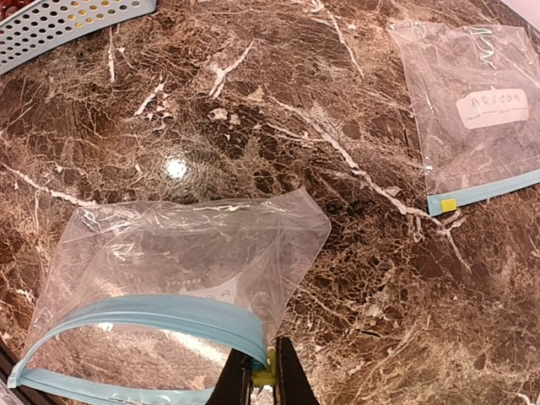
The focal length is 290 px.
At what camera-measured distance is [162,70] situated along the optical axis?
9.61 inches

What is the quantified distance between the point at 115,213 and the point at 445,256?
28.1 cm

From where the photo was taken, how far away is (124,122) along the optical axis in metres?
0.238

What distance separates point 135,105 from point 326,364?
0.908 feet

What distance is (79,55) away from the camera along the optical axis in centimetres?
25.7

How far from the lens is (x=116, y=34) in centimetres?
25.7

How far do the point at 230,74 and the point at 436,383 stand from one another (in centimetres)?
33.1

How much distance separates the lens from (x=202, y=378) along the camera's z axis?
0.201m

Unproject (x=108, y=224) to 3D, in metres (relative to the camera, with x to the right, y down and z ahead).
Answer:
(-0.132, 0.018, 0.224)

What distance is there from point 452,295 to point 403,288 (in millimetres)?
50

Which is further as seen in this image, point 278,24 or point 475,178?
point 278,24

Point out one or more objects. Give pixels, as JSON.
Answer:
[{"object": "clear zip-top bag", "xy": [186, 245]}]

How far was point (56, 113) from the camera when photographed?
0.246 meters

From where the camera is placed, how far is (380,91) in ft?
0.752

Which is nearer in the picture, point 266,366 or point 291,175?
point 266,366

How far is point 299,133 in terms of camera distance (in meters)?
0.227

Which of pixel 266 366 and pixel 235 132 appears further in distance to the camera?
pixel 235 132

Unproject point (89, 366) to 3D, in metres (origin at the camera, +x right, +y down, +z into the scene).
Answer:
(-0.160, 0.151, 0.205)
